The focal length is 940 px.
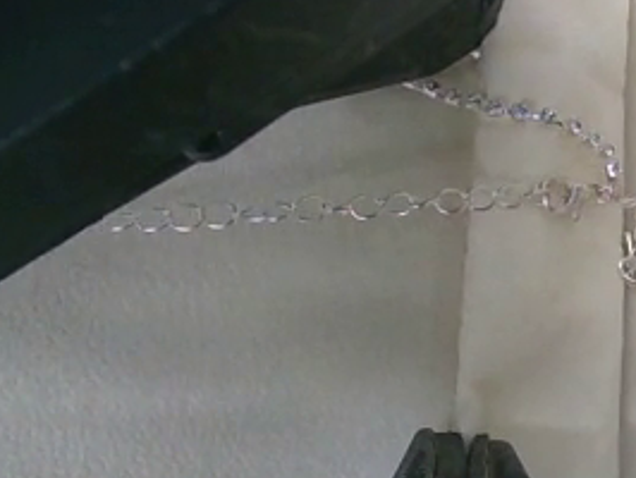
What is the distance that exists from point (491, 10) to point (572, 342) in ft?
0.192

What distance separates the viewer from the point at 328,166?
0.496 ft

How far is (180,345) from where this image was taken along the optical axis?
14.3 centimetres

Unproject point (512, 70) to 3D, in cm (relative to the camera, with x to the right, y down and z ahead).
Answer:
(3.3, -2.8, 15.9)

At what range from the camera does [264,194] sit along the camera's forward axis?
0.148m

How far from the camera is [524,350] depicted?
157 millimetres

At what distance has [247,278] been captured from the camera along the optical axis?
14.7 cm

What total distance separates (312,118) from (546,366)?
0.187 feet

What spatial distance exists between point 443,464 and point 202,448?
38 mm

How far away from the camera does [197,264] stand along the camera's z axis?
0.474 feet

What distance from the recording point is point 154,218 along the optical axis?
14.2cm

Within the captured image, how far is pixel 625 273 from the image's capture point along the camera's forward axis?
0.529 feet

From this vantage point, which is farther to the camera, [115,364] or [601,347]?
[601,347]

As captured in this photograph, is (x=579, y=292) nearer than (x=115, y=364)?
No

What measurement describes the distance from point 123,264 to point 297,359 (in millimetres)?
30

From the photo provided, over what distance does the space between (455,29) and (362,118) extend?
0.081 ft

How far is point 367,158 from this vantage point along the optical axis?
0.502 feet

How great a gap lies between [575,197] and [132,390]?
0.079m

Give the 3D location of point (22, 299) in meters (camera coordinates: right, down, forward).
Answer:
(-0.039, 0.009, 0.136)

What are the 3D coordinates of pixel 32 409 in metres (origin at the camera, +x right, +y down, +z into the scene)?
(-0.038, 0.024, 0.135)
